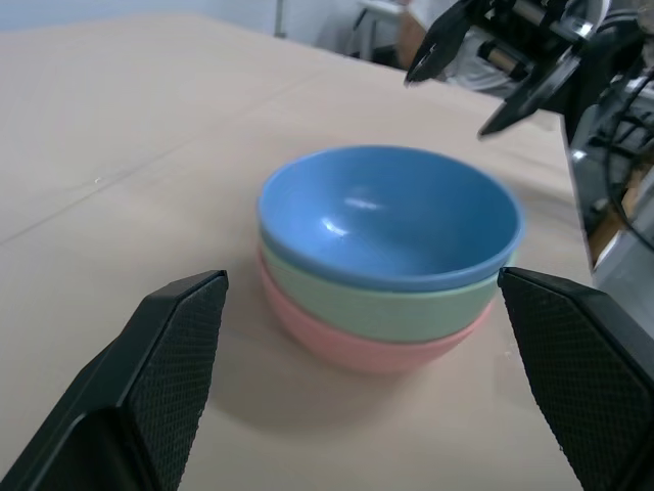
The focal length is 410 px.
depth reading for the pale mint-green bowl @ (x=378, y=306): 16.8 cm
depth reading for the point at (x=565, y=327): 7.5 cm
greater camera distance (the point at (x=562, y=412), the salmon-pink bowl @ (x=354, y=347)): The salmon-pink bowl @ (x=354, y=347)
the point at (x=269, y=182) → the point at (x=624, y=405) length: 18.4 cm
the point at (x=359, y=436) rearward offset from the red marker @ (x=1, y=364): Not in frame
